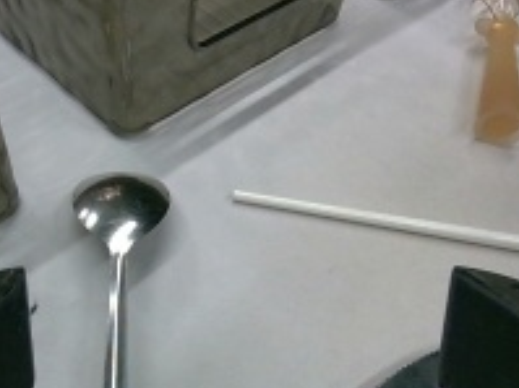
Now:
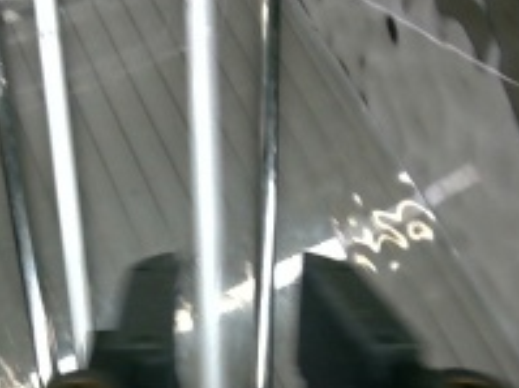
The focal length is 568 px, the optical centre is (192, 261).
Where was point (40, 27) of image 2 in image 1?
out of view
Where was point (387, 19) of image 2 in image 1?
out of view
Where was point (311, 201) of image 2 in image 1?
out of view
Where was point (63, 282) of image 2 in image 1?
out of view
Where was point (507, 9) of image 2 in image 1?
out of view
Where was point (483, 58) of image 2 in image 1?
out of view
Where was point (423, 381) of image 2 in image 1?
on the gripper
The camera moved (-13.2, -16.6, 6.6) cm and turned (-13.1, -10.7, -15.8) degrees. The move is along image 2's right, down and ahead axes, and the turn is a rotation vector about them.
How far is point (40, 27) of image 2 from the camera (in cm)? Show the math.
Match in image 1: out of view, so can't triangulate
Estimated depth ~ 20.5 cm
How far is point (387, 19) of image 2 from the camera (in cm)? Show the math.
Match in image 1: out of view, so can't triangulate
Estimated depth ~ 16.5 cm
